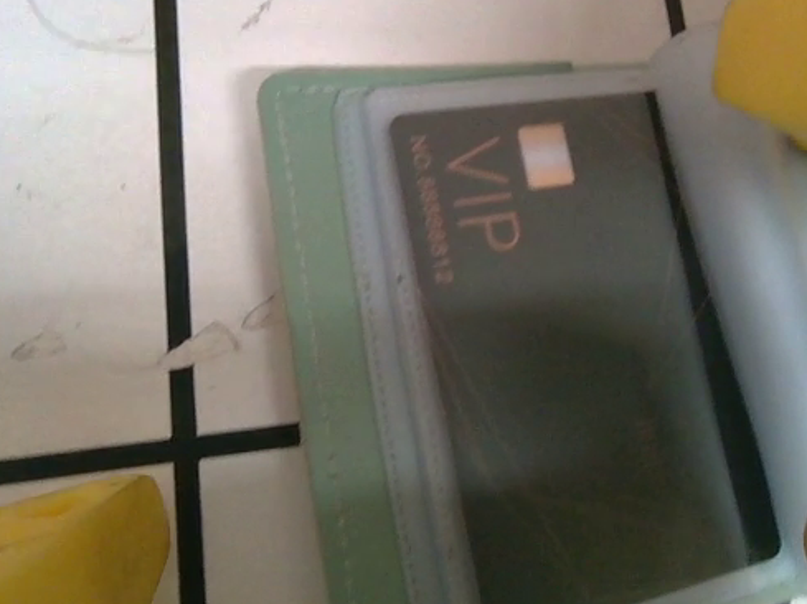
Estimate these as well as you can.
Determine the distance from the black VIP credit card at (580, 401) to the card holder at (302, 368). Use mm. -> Approximately 45 millimetres.
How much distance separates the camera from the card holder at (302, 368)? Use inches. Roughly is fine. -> Close to 4 inches.
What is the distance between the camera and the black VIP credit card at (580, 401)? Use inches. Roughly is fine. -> It's 4 inches away.
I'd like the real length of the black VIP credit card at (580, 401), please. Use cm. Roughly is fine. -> I make the black VIP credit card at (580, 401) about 9 centimetres.
